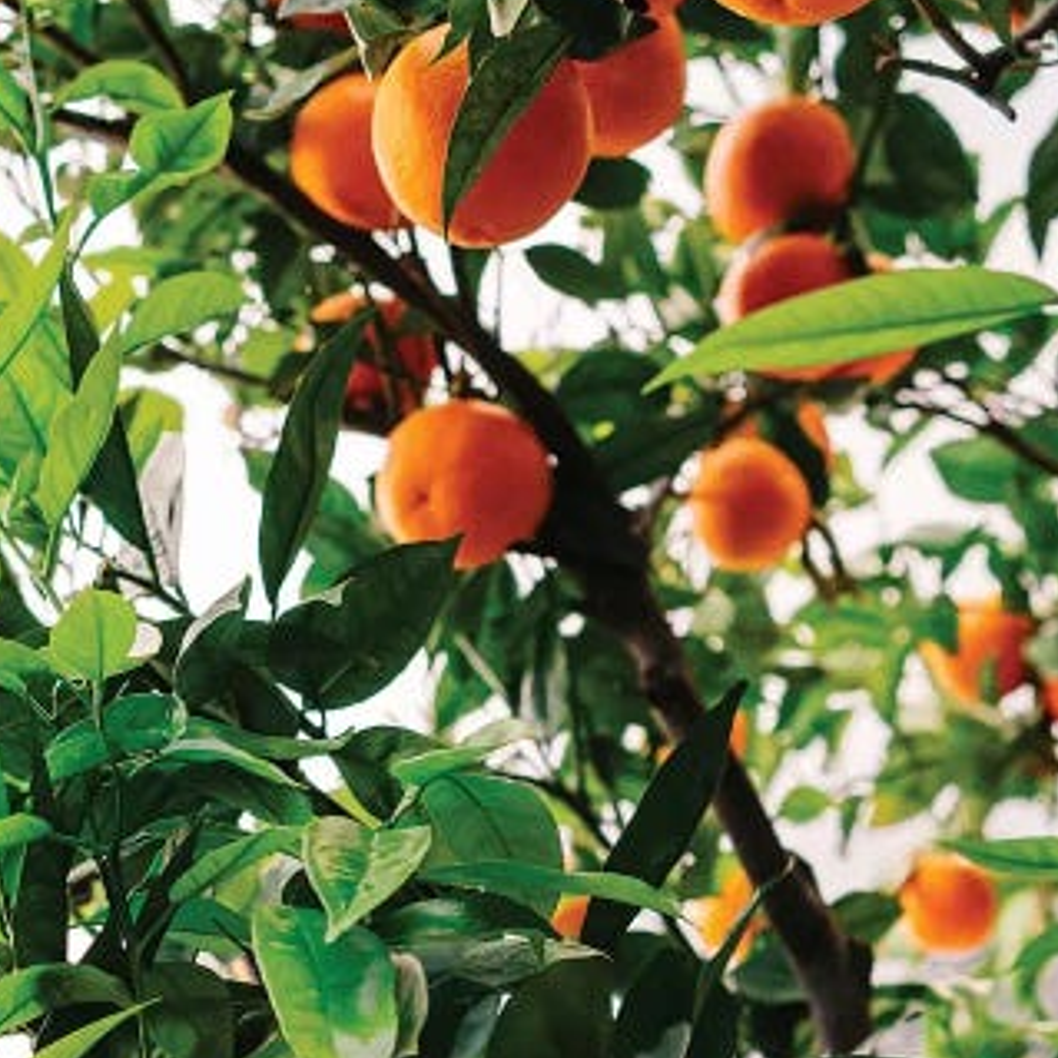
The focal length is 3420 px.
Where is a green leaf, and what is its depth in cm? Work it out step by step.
Pixel: (870, 320)
Opposite edges: (664, 373), (1053, 290)
Size in pixels = √((1053 - 664)² + (373 - 290)²) = 398 px
Real size ≈ 9.1 cm
Depth = focal length × real size / size in pixels = 3420 × 9.1 / 398 = 78.2 cm
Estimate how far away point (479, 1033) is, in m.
1.057
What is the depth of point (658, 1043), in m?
1.123
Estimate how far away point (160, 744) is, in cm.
94.9
